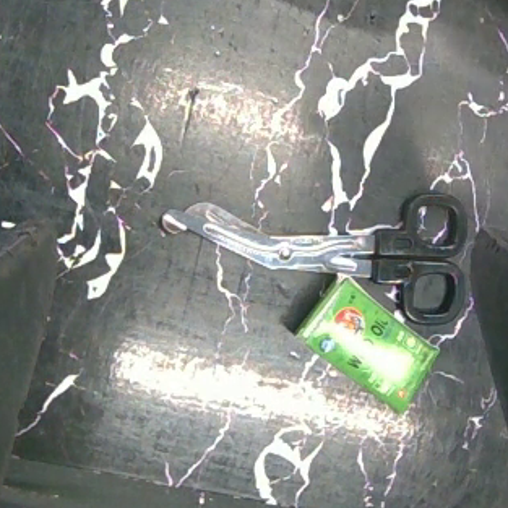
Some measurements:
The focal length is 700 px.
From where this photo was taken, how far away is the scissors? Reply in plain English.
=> Somewhere near 329 millimetres.
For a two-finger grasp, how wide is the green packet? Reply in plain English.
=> Roughly 32 millimetres.
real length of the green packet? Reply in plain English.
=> Approximately 59 millimetres.
